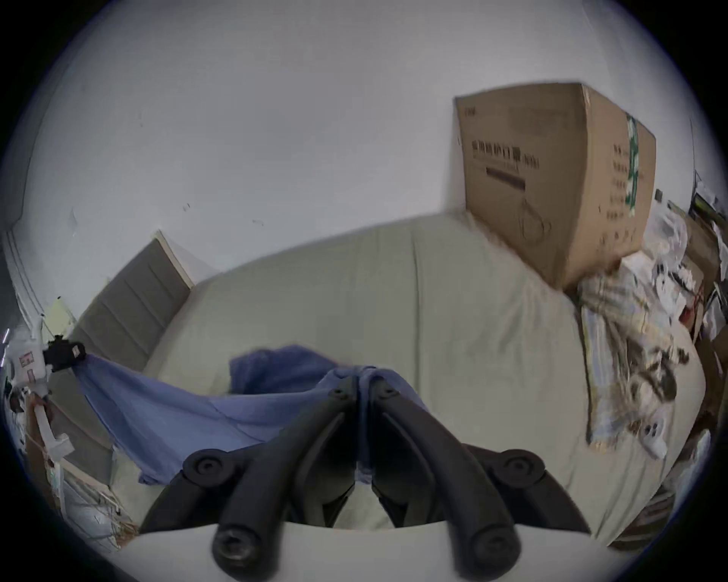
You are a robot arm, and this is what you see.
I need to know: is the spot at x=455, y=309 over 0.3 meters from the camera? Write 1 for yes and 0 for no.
1

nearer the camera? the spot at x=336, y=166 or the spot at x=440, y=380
the spot at x=440, y=380

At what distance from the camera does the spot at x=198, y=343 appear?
approx. 0.58 meters

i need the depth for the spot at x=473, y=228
approx. 0.71 meters

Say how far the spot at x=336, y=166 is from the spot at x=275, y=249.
approx. 0.46 meters

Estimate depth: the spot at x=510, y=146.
approx. 0.42 meters

